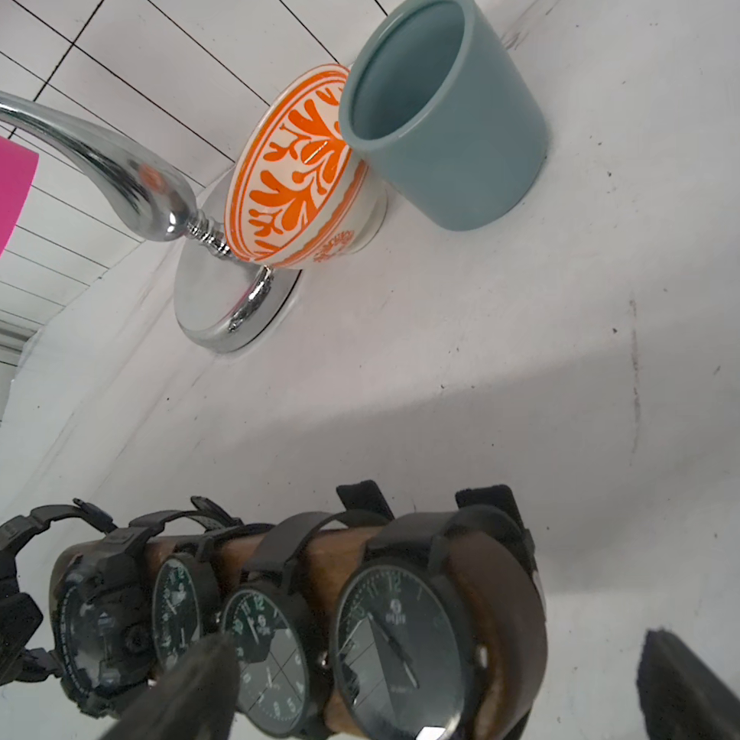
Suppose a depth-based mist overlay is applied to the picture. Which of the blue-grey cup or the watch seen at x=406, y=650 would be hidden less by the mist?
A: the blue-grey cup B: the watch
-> B: the watch
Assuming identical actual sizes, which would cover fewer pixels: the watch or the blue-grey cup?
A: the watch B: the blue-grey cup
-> B: the blue-grey cup
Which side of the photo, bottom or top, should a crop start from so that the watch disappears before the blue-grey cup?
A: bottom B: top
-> A: bottom
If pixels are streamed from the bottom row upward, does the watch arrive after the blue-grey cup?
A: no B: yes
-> A: no
